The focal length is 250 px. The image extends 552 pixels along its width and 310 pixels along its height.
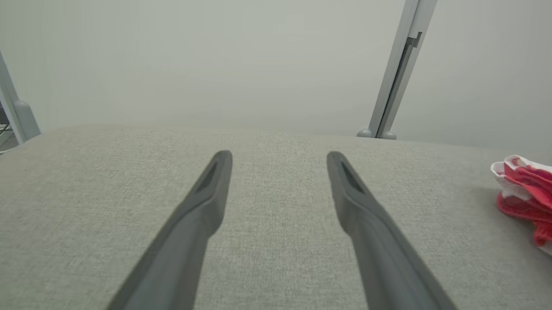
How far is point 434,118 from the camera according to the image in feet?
2.13

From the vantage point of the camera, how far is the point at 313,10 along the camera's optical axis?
52.4 centimetres

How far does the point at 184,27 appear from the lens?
21.95 inches

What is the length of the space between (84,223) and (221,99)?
1.580 feet

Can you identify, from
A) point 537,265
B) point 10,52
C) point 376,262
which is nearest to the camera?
point 376,262

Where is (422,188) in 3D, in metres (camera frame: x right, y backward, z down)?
(0.163, -0.271, 0.037)

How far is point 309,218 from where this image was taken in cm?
22.6

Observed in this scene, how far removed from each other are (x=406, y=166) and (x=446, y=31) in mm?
429

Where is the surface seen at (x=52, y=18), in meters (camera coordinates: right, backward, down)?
(-0.515, -0.558, -0.314)

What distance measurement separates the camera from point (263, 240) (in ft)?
0.67

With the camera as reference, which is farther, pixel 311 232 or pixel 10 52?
pixel 10 52

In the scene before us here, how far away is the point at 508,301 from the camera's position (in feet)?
0.55

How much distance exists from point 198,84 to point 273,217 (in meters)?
0.51

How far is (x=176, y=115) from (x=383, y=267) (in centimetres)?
69.9

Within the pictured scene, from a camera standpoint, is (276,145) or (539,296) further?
(276,145)

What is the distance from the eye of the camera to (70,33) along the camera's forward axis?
22.63 inches

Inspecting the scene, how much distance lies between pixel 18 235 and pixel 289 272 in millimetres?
217

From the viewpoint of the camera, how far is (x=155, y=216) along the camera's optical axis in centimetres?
22.2

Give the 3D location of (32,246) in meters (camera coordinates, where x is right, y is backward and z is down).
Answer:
(-0.184, -0.192, 0.070)

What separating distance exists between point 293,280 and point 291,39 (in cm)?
52.0

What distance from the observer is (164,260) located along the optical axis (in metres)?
0.06

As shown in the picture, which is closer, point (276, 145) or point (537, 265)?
point (537, 265)

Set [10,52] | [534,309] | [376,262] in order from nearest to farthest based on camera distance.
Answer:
[376,262] < [534,309] < [10,52]
